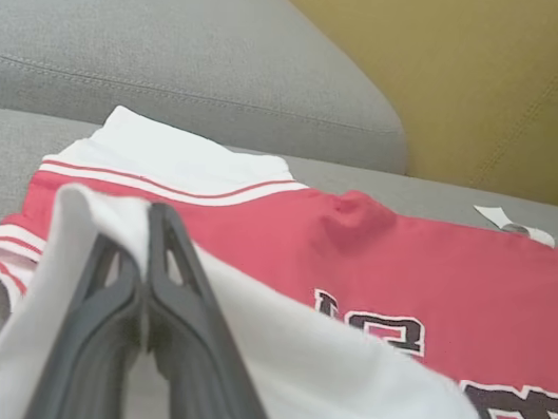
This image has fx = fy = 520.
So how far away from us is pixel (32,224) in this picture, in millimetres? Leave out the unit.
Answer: 207
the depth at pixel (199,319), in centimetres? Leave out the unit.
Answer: 8.1
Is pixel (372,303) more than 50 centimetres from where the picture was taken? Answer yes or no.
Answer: no
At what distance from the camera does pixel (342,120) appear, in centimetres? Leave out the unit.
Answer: 61.0
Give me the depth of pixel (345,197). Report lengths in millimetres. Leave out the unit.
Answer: 314
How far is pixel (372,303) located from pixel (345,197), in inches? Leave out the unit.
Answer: 2.6
